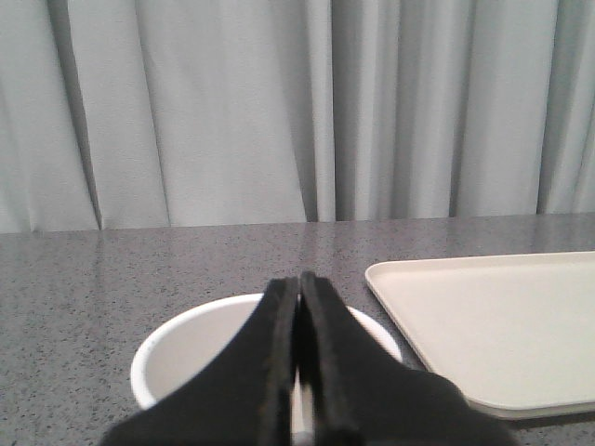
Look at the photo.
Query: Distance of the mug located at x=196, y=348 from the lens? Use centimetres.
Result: That's 19.6 centimetres.
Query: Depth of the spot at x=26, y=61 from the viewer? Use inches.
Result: About 21.4 inches.
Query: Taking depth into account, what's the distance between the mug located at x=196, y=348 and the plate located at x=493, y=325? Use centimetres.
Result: Roughly 25.3 centimetres.
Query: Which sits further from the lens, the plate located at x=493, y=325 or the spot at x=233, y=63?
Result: The farther one is the spot at x=233, y=63.
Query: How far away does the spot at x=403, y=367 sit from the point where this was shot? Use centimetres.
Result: It's roughly 7.7 centimetres from the lens.
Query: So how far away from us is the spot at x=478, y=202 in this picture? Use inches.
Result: It's 27.9 inches away.
